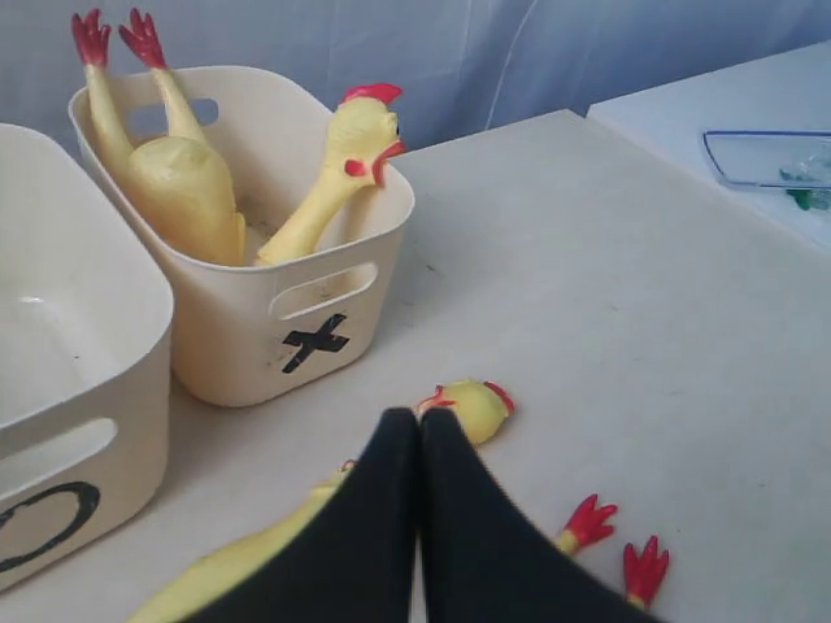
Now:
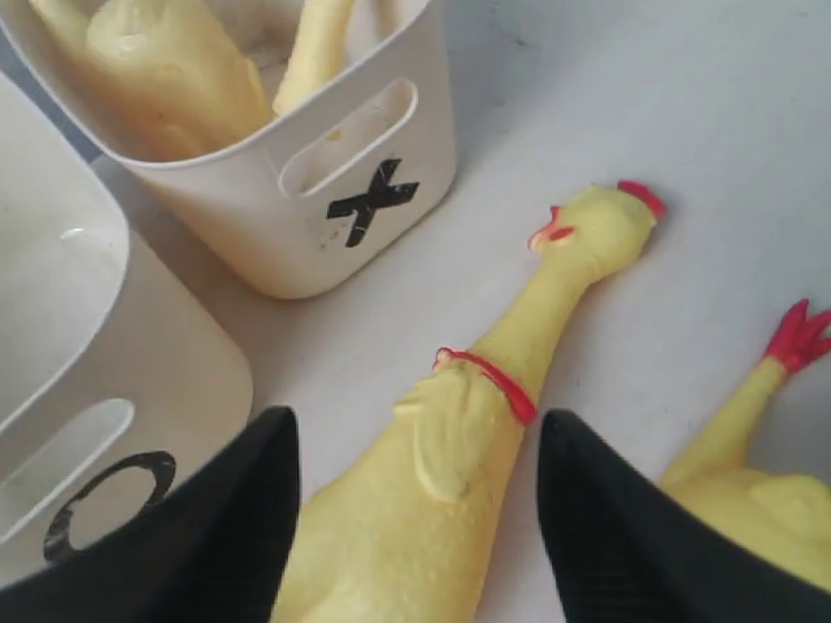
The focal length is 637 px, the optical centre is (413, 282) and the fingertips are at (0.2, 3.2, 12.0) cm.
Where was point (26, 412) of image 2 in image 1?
[53, 408]
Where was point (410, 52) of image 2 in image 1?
[383, 248]
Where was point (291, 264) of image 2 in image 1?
[239, 371]
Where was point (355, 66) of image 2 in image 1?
[350, 244]
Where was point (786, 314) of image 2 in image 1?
[582, 502]
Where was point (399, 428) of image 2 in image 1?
[316, 502]
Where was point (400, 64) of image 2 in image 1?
[375, 252]
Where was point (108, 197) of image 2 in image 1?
[158, 270]
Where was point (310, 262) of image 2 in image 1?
[252, 375]
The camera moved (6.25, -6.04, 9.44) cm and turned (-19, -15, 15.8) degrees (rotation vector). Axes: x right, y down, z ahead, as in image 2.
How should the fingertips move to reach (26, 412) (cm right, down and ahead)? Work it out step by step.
Same point in image 1: (53, 408)
Lens distortion: small
With the camera's turn undone = (53, 408) rotated by (19, 15, -15.8) degrees = (268, 255)
Shift in x = 268 - 26 = 242 px
Pixels from centre = 268 - 413 = -145 px
Depth = (focal length * move right - pixels from centre * move ahead) / shift = (637 * 6.25 - (-145) * 9.44) / 242 = (3981.25 - (-1368.8)) / 242 = 5350.05 / 242 = 22.1 cm
Right of the camera ~ -13.2 cm
Down from the camera ~ 4.4 cm
From the fingertips = (right, down, depth) - fingertips = (-13.2, 4.4, 22.1) - (0.2, 3.2, 12.0) = (-13.4, 1.2, 10.1) cm
Between the fingers? no
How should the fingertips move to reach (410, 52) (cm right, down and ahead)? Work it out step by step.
Same point in image 1: (383, 248)
Lens distortion: small
With the camera's turn undone = (383, 248) rotated by (19, 15, -15.8) degrees = (515, 9)
Shift in x = 515 - 410 = 105 px
Pixels from centre = 515 - 413 = 102 px
Depth = (focal length * move right - pixels from centre * move ahead) / shift = (637 * 6.25 - 102 * 9.44) / 105 = (3981.25 - 962.88) / 105 = 3018.37 / 105 = 28.7 cm
Right of the camera = (x - centre x) * depth / focal length = (410 - 413) * 28.7 / 637 = -0.1 cm
Down from the camera = (y - centre y) * depth / focal length = (52 - 282) * 28.7 / 637 = -10.4 cm
From the fingertips = (right, down, depth) - fingertips = (-0.1, -10.4, 28.7) - (0.2, 3.2, 12.0) = (-0.3, -13.6, 16.7) cm
Between the fingers? no
